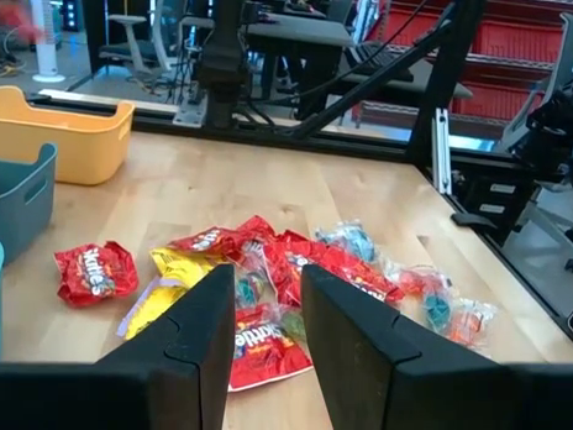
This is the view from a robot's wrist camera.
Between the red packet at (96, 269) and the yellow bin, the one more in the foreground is the red packet.
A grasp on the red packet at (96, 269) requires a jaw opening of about 61 millimeters.
